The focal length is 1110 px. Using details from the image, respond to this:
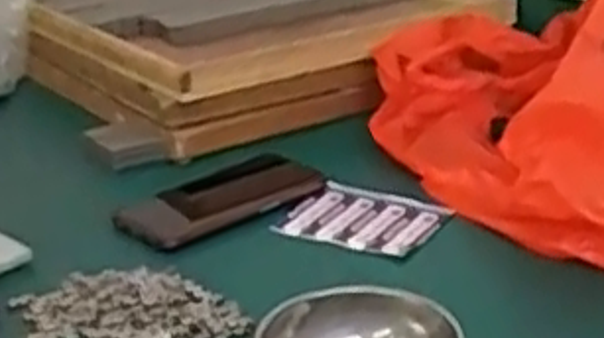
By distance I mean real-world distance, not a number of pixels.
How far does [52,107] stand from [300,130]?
26.7cm

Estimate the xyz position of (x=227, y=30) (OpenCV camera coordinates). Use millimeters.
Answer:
(-74, -138, 1111)

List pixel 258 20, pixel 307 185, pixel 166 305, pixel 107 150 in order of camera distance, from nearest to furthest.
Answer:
pixel 166 305, pixel 307 185, pixel 107 150, pixel 258 20

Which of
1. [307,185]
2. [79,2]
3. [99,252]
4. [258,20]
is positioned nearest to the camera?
[99,252]

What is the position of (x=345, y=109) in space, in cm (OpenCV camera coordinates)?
(4.0, -5.6, 103.9)

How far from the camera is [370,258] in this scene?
2.636 feet

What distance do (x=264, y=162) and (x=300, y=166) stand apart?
3.3cm

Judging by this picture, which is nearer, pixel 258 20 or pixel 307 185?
pixel 307 185

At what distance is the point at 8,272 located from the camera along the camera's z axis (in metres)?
0.808

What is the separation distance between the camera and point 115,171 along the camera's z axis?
985 millimetres

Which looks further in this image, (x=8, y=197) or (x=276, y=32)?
(x=276, y=32)

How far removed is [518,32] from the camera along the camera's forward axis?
3.543 feet

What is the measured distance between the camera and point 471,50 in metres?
1.049

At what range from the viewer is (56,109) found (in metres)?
1.117

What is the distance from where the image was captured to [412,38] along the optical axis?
1022mm

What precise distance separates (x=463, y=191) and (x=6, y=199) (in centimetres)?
39.4

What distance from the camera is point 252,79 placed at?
991mm

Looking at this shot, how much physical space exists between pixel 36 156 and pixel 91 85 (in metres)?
0.160

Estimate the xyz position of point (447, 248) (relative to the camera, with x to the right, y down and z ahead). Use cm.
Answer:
(10.8, 5.9, 81.9)

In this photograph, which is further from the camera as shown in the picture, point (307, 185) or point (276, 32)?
point (276, 32)

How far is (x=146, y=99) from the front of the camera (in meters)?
0.974

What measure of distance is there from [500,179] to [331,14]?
388mm

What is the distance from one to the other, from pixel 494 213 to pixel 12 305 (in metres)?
0.350
